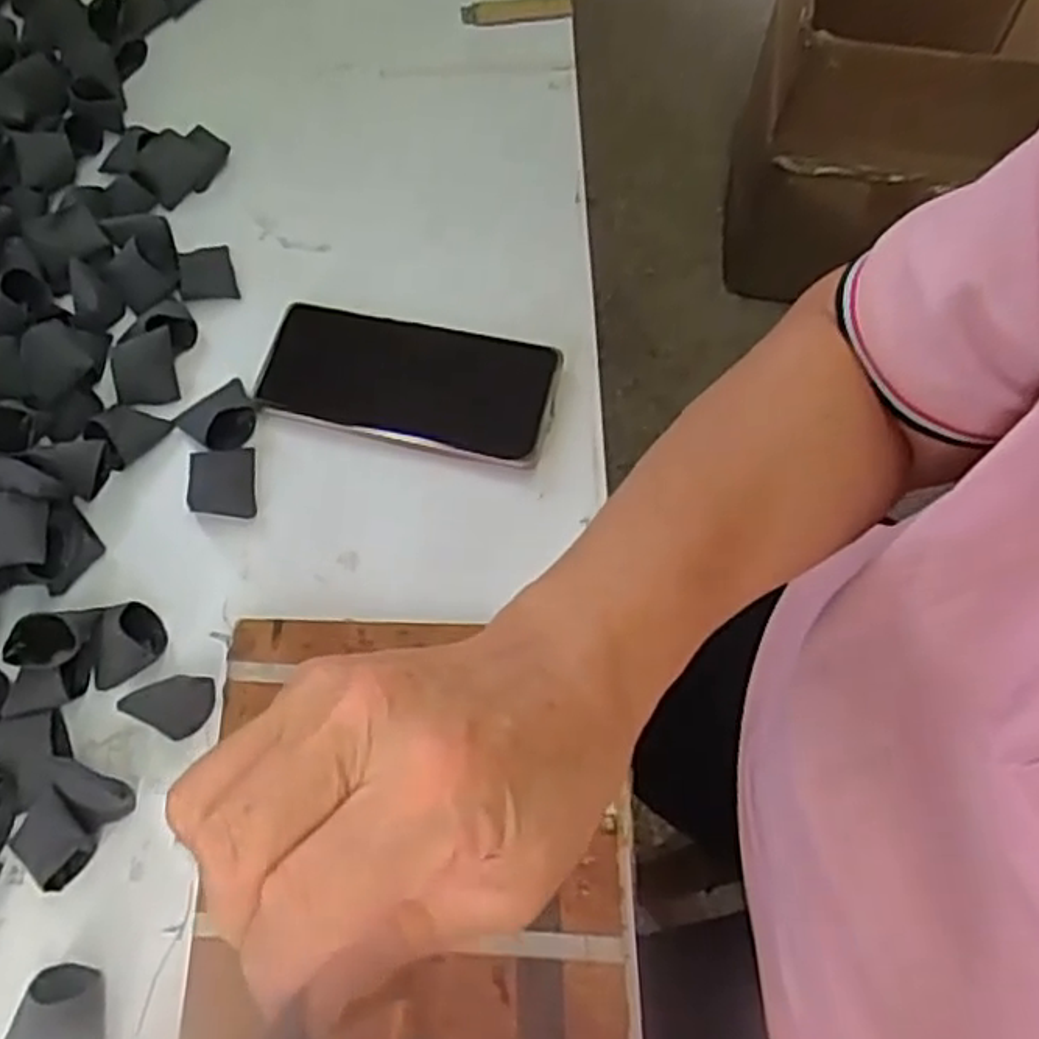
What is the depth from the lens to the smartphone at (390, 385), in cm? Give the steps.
Opposite edges: (266, 359), (549, 410)
True size parallel to the image plane ≈ 15.9 cm
Size in the image = √((549 - 266)² + (410 - 359)²) = 288 px
Focal length ≈ 940 px
Depth = focal length × true size / size in the image = 940 × 15.9 / 288 = 51.9 cm
